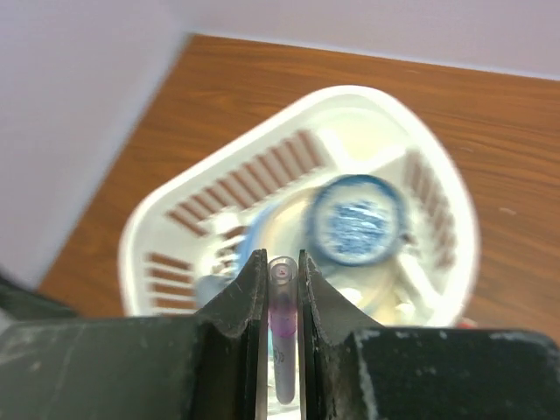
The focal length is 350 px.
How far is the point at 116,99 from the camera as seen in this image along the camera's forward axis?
762 millimetres

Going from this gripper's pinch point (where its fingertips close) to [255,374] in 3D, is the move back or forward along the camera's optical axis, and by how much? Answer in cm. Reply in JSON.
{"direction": "back", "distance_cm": 9.4}

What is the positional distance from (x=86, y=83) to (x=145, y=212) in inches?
16.23

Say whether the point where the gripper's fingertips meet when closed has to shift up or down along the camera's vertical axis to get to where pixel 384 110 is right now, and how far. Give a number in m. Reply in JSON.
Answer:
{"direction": "up", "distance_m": 0.144}

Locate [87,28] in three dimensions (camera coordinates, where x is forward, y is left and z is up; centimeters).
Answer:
(66.3, 39.0, 36.5)

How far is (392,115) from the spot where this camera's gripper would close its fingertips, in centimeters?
31.5

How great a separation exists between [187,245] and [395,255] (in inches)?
12.73

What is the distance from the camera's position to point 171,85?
788 mm

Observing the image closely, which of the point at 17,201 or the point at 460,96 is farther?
the point at 17,201

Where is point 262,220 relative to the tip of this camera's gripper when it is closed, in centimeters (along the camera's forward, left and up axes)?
(34.2, 3.3, 1.0)

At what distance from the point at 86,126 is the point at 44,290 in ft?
1.154

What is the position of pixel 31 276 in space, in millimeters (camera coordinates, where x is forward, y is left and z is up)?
(721, 543, -131)

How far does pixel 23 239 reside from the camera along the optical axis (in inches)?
27.16

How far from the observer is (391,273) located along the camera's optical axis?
41.9cm

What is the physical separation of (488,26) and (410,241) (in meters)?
0.327

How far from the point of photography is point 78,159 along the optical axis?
2.399ft

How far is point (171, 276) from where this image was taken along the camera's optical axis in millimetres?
519

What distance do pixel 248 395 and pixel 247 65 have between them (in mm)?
760

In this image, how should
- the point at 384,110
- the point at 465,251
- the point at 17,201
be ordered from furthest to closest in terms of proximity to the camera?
the point at 17,201, the point at 384,110, the point at 465,251

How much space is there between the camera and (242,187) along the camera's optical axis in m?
0.520

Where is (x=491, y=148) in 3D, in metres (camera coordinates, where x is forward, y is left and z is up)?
(0.508, -0.304, 0.100)

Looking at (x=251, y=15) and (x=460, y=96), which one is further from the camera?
(x=251, y=15)

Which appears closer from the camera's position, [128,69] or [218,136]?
[218,136]

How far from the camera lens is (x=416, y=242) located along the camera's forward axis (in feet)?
1.590

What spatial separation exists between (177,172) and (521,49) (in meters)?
0.617

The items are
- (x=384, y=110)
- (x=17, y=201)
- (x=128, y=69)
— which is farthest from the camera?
(x=128, y=69)

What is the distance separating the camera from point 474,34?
0.509m
